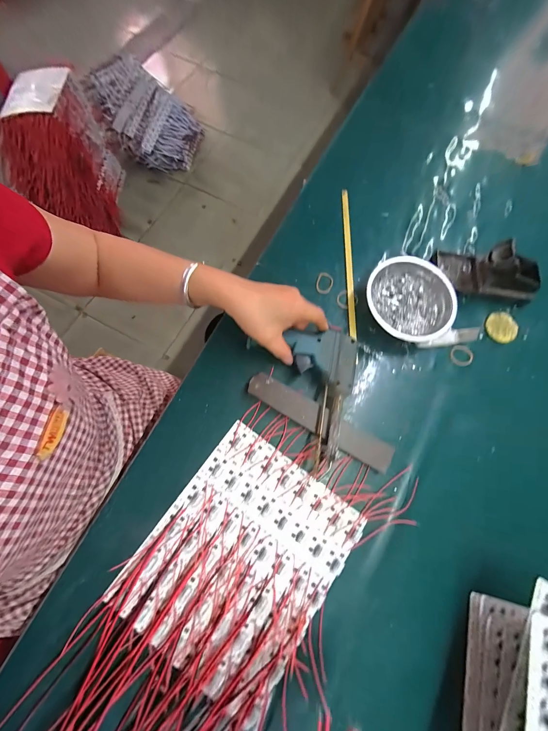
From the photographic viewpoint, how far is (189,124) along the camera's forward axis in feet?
4.796

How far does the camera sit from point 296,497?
1.131ft

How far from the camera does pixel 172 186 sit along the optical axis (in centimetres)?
149.6

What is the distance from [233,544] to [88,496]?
0.195 metres

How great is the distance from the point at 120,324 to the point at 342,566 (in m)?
1.190

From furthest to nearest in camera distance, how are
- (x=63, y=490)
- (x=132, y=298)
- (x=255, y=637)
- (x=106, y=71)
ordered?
(x=106, y=71)
(x=132, y=298)
(x=255, y=637)
(x=63, y=490)

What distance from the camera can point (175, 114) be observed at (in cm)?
145.2

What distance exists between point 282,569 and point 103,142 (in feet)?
6.259

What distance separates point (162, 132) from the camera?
4.694 ft

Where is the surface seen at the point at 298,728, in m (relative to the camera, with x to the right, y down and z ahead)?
(0.024, 0.358, 0.275)

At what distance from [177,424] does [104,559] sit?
164mm

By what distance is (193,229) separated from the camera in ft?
5.001

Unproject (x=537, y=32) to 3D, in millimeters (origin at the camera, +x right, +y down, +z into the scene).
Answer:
(883, -1116, 933)

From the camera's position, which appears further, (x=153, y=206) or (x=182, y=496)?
(x=153, y=206)

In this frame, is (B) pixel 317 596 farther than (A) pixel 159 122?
No

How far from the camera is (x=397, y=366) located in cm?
40.1

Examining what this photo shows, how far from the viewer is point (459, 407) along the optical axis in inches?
15.16

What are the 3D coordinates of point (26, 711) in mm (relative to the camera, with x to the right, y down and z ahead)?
(-250, 350, 281)

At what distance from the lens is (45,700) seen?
0.285 m

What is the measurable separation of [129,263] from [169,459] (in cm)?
26.5

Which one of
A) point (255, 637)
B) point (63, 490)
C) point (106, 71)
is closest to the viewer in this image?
point (63, 490)

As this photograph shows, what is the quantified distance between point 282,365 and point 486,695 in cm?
41.1

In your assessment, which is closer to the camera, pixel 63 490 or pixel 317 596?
pixel 63 490
